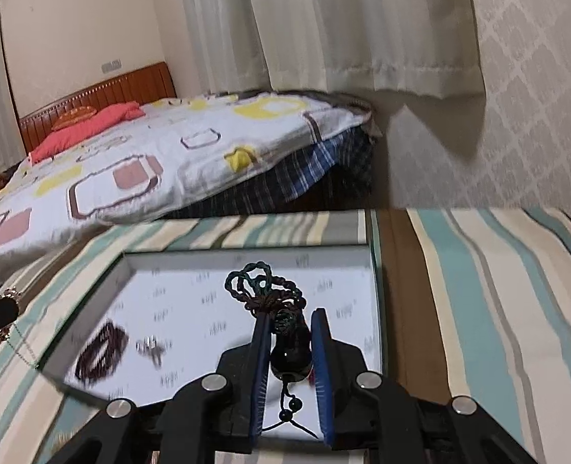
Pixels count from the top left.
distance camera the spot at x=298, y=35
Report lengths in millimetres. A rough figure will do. The spot at x=298, y=35 sits 901 millimetres from the camera.
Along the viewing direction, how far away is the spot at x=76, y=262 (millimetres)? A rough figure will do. The spot at x=76, y=262 appears at a camera distance of 474 millimetres.
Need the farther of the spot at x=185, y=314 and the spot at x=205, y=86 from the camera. Of the spot at x=185, y=314 and the spot at x=205, y=86, the one sitting further away is the spot at x=205, y=86.
